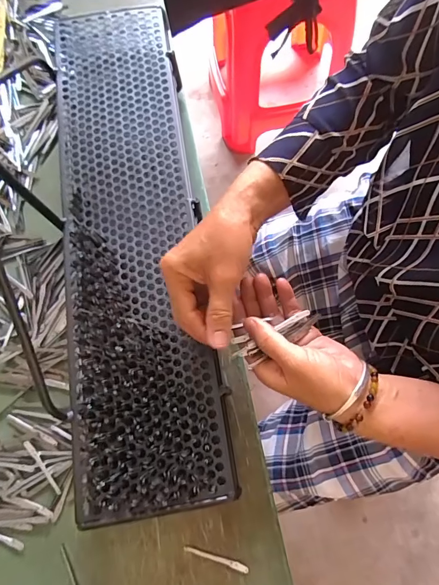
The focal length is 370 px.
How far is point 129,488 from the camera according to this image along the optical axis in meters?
0.34

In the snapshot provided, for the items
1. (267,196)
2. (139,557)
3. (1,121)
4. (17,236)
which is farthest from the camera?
(1,121)

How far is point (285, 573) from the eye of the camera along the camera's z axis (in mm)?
357

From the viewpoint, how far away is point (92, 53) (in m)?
0.52

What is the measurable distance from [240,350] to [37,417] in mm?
255

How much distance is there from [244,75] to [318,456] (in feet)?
3.06

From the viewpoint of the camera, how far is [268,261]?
0.49 meters

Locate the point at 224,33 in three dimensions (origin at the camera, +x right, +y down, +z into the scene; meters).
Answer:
(0.021, -0.866, 1.245)

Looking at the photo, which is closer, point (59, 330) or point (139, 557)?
point (139, 557)

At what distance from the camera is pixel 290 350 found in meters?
0.30

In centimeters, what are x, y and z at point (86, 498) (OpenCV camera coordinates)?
(-11.7, 18.6, 33.8)

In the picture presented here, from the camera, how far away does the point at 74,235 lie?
1.395 feet

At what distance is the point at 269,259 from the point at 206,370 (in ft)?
0.65

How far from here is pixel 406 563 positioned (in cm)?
86.2

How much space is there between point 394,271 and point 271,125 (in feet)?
3.02

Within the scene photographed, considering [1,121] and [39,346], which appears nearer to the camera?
[39,346]

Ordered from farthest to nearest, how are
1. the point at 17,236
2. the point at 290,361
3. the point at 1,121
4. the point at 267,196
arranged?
the point at 1,121 → the point at 17,236 → the point at 267,196 → the point at 290,361

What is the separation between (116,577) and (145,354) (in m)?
0.23

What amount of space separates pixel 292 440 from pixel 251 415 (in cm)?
10.8

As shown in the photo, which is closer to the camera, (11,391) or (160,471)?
(160,471)

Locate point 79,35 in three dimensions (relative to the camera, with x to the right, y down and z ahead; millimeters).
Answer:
(-184, -343, 514)

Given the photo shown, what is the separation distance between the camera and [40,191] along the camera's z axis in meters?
0.53

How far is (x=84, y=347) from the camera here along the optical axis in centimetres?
37.2
